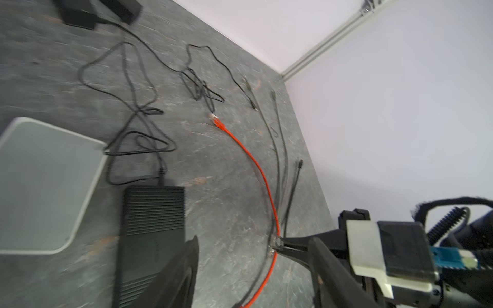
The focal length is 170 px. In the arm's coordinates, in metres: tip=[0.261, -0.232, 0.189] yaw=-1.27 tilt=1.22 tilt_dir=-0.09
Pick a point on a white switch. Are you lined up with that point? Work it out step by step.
White switch: pixel (45, 183)
Spot straight below the gripper: (145, 264)
Error right in the image ≈ -0.099 m
Error up in the image ≈ 0.056 m
Image right, in the arm's axes = (cos(yaw), sin(yaw)) = (cos(-1.27), sin(-1.27)) = (0.296, -0.955)
Image up, in the arm's axes = (-sin(yaw), cos(yaw)) = (0.955, 0.296)
Move = error right × image right + error up × image up = -0.099 × (0.296, -0.955) + 0.056 × (0.955, 0.296) = (0.024, 0.111) m
Target = tip + move = (0.261, -0.232) + (0.024, 0.111) = (0.285, -0.121) m
Distance to move = √(0.024² + 0.111²) = 0.114 m
Lined up (within 0.02 m)? 0.114 ≥ 0.02, so no
